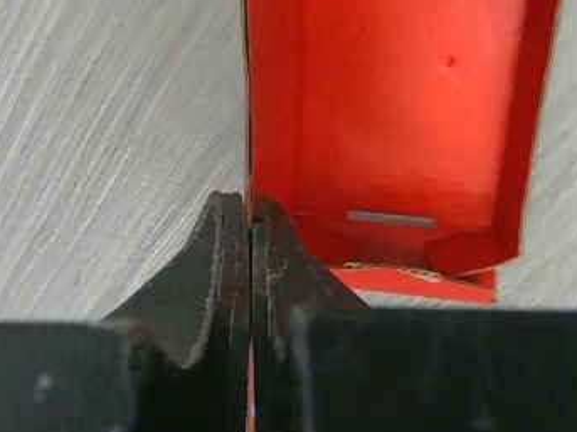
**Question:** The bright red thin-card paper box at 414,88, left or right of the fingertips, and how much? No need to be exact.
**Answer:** Estimate: 6 cm to the right.

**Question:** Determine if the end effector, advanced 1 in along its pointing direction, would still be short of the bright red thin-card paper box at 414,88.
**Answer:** Yes.

